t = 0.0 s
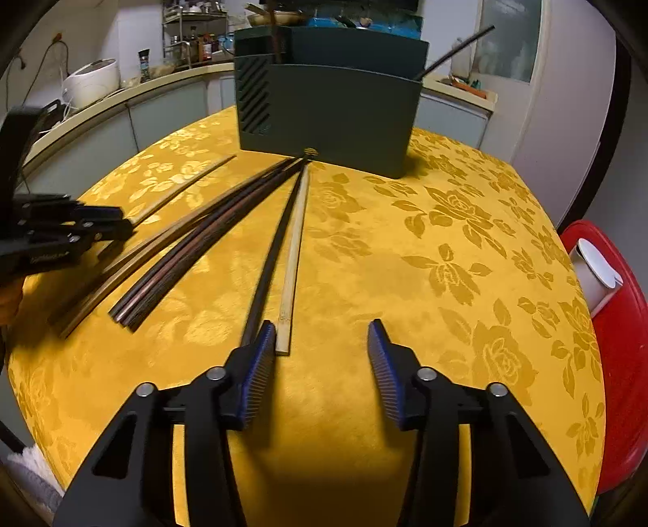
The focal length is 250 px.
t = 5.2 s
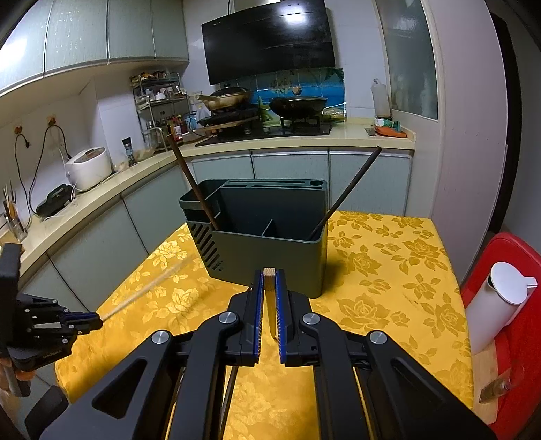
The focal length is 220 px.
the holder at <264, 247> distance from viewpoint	28.8 centimeters
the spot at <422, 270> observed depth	31.4 centimeters
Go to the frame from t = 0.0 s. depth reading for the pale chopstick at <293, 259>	16.6 centimeters
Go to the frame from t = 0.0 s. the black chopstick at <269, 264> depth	16.1 centimeters
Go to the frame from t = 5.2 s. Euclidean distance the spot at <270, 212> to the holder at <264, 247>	5.3 centimeters
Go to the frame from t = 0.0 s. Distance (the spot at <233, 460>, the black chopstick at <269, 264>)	11.9 centimeters
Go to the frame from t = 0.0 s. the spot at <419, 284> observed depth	16.0 centimeters
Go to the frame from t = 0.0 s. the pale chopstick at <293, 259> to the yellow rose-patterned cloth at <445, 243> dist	12.7 centimeters
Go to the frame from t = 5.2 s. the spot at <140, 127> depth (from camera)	119.5 centimeters
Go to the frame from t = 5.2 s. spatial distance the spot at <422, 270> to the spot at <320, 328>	36.2 centimeters
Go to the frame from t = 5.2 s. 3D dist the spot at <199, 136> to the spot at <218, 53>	62.1 centimeters
